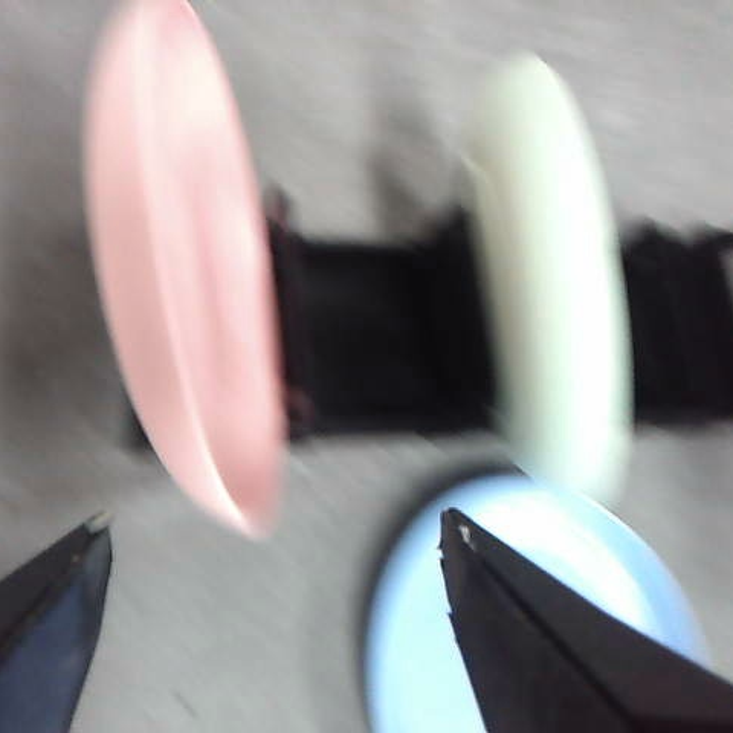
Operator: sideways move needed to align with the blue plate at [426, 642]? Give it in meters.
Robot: 0.078 m to the right
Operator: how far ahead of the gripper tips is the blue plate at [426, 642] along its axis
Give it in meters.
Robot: 0.187 m
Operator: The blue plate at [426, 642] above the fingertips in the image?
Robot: no
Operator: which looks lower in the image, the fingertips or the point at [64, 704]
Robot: the point at [64, 704]
